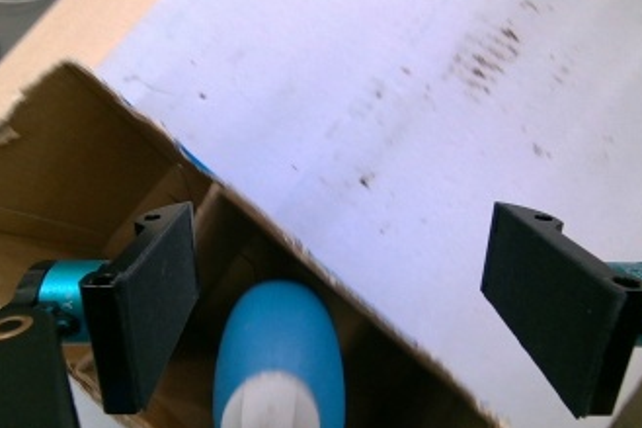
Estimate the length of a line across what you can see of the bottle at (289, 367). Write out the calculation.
Physical size ≈ 4.9 cm
Endpoints: (217, 367), (342, 367)
Size in pixels = 342 − 217 = 125 px
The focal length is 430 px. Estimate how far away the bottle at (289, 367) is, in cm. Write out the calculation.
Distance from the camera = focal length × physical size ÷ size in pixels = 430 × 4.9 ÷ 125 = 16.9 cm
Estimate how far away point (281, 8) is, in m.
0.369
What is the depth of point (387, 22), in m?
0.364
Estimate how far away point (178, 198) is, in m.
0.353
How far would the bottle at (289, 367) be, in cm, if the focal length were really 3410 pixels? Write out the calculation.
Distance from the camera = focal length × physical size ÷ size in pixels = 3410 × 4.9 ÷ 125 = 133.7 cm
